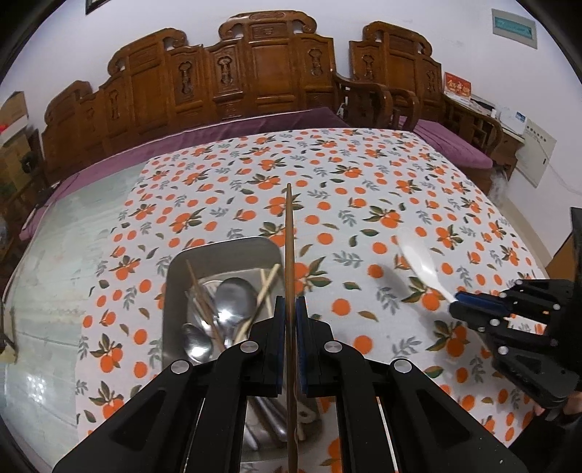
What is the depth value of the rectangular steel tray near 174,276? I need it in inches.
roughly 8.6 in

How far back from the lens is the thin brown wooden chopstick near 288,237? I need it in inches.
roughly 6.1 in

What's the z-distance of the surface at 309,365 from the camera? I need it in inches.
roughly 2.9 in

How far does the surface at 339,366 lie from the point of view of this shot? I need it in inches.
roughly 2.8 in

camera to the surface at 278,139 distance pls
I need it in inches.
roughly 21.2 in

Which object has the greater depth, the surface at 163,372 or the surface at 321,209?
the surface at 321,209

